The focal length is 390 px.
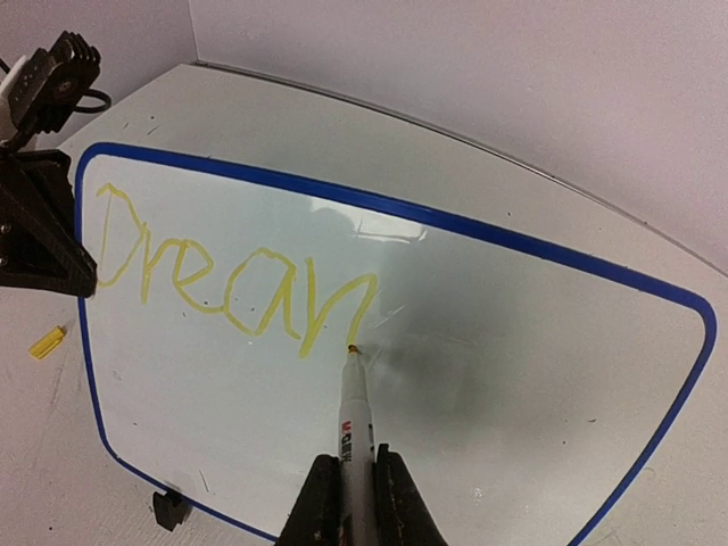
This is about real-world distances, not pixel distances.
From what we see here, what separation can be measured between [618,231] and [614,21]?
0.251 metres

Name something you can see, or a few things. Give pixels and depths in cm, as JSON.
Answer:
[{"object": "whiteboard", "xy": [478, 228], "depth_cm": 12.4}, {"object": "marker", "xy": [353, 416], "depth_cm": 10.9}]

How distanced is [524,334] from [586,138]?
42.2 cm

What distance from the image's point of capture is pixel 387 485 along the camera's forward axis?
7.6 cm

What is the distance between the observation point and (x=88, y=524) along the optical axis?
208 mm

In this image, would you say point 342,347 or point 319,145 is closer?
point 342,347

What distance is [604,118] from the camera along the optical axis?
39.0 cm

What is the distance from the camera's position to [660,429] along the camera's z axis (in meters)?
0.128

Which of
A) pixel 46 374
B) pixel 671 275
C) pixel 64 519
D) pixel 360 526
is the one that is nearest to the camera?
pixel 360 526

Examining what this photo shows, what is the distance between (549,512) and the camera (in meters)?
0.156

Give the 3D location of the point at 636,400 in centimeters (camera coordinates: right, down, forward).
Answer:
(11.8, 5.3, 12.9)

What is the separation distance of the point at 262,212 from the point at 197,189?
1.18 inches

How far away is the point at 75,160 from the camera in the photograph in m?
0.457

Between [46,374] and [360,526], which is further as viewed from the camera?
[46,374]

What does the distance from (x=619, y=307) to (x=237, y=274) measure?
0.147 m

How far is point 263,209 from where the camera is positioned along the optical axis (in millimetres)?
140

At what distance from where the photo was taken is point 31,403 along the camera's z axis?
0.258 meters

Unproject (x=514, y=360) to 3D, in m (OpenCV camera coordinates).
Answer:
(0.060, 0.032, 0.137)
